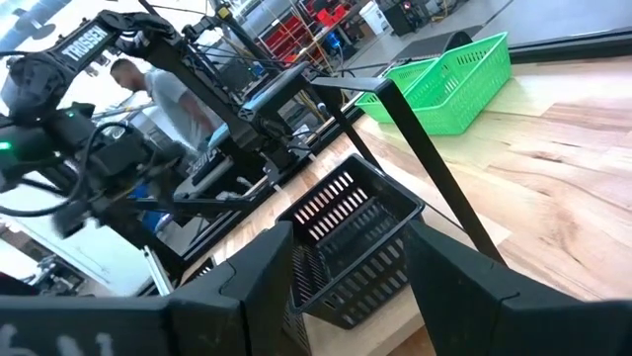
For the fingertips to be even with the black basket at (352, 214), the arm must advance 24.1 centimeters.
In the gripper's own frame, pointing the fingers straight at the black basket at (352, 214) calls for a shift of 3.0 centimeters to the right and 11.3 centimeters down.
